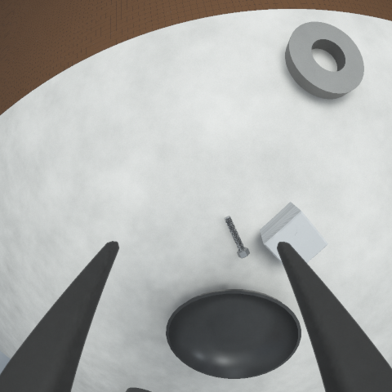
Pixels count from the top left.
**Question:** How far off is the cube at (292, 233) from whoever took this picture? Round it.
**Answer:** 14 centimeters

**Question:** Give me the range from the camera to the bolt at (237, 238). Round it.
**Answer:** 18 centimeters

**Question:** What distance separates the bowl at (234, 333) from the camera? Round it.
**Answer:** 20 centimeters

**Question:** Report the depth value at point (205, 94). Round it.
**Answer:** 17 centimeters

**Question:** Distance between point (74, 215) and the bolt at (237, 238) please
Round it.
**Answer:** 18 centimeters

